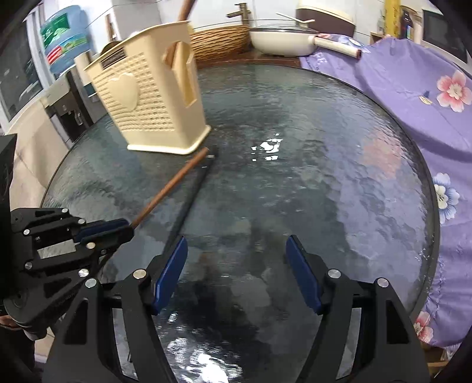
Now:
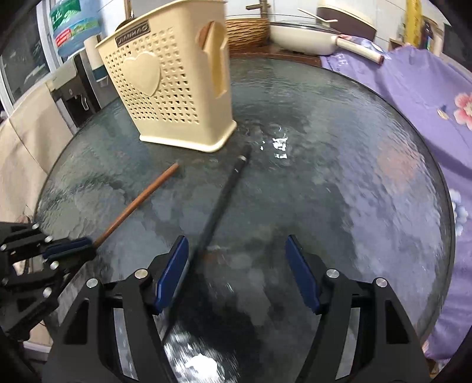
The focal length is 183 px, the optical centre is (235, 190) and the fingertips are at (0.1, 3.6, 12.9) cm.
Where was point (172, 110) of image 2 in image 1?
[151, 121]
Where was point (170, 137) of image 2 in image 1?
[152, 144]
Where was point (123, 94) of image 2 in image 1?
[110, 109]
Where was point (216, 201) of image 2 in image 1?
[196, 199]
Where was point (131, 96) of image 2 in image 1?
[117, 111]
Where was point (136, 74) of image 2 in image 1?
[119, 92]
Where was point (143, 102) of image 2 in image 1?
[127, 116]
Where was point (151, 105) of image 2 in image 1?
[134, 118]
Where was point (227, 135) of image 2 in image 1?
[201, 138]
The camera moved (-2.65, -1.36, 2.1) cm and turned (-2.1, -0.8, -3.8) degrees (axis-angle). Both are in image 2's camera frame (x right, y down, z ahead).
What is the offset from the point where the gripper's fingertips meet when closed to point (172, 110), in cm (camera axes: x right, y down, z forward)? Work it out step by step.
Match in image 1: (151, 121)
Lens distortion: too large to triangulate
Depth ~ 16.4 cm
Right of the camera ~ -6.4 cm
Down from the camera ~ -8.1 cm
From the fingertips = (right, down, depth) - fingertips = (-6.4, -8.1, 16.4) - (0.1, 3.6, 12.9) = (-6.5, -11.7, 3.5) cm
Would closing now pinch that exact spot? no
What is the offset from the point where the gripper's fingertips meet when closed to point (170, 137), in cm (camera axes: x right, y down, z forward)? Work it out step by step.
Match in image 1: (152, 144)
Lens distortion: too large to triangulate
Depth ~ 20.3 cm
Right of the camera ~ -7.9 cm
Down from the camera ~ -6.4 cm
From the fingertips = (right, down, depth) - fingertips = (-7.9, -6.4, 20.3) - (0.1, 3.6, 12.9) = (-8.0, -10.0, 7.4) cm
Would closing now pinch that exact spot? no
